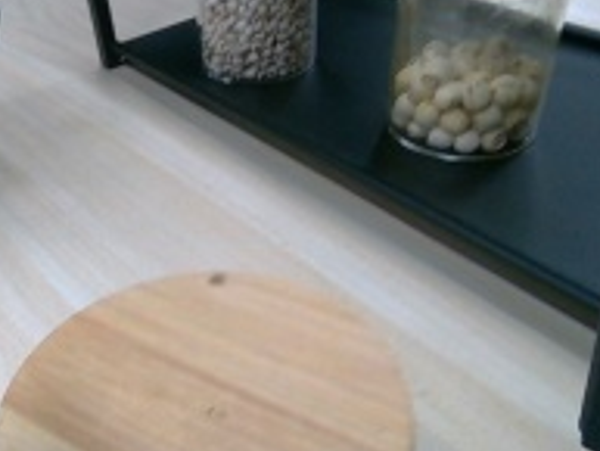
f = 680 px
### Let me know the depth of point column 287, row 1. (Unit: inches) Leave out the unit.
14.3

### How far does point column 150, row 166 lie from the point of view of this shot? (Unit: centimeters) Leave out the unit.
33.9

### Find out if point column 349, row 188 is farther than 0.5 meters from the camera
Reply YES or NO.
NO

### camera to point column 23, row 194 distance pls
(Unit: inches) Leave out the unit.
12.6

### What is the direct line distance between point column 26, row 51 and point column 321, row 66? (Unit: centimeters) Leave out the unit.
22.6

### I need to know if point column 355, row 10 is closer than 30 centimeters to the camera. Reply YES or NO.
NO

